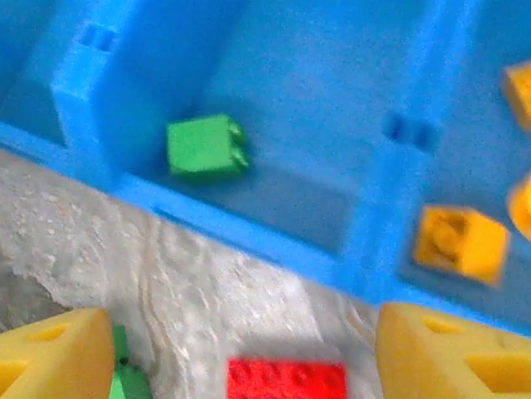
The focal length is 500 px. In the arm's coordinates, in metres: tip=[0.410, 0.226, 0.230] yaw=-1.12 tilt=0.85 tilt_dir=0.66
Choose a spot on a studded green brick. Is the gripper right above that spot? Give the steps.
Studded green brick: at (205, 146)
Where the gripper would land: (331, 335)
Gap right in the image ≈ -0.063 m
Gap up in the image ≈ 0.106 m
Image right, in the arm's axes = (cos(yaw), sin(yaw)) = (cos(-1.12), sin(-1.12)) = (0.436, -0.900)
Image up, in the arm's axes = (-sin(yaw), cos(yaw)) = (0.900, 0.436)
Move = gap right × image right + gap up × image up = -0.063 × (0.436, -0.900) + 0.106 × (0.900, 0.436) = (0.068, 0.103) m
New position = tip + move = (0.410, 0.226) + (0.068, 0.103) = (0.478, 0.329) m
Length of the move = √(0.068² + 0.103²) = 0.123 m
Lined up (within 0.02 m)? 0.123 ≥ 0.02, so no
